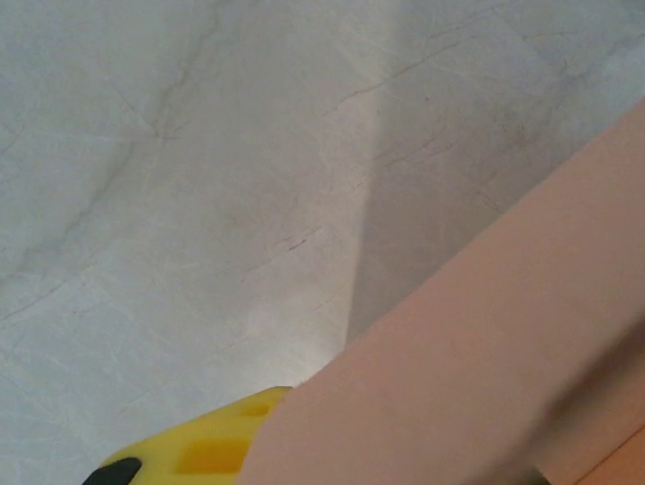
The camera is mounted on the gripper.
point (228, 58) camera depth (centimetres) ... 17.7
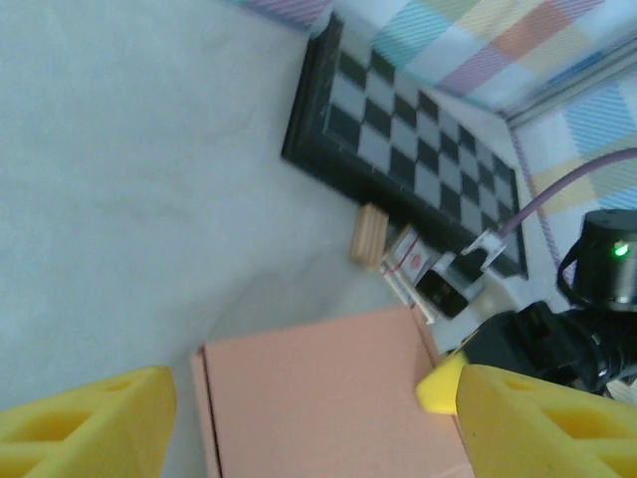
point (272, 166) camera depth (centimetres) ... 35.0
